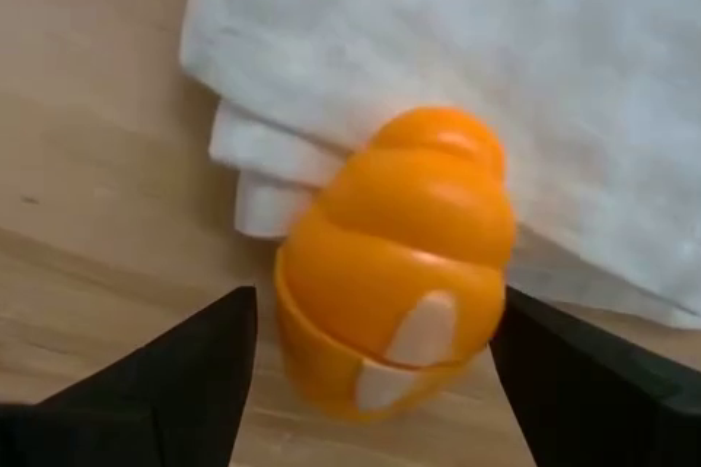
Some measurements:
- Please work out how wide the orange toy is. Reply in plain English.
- 4.1 centimeters or so.
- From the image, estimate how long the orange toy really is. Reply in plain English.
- It's 6.1 centimeters long.
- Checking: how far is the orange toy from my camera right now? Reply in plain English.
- Looks like 7.7 centimeters.
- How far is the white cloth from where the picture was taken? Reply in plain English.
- 9.3 centimeters, roughly.
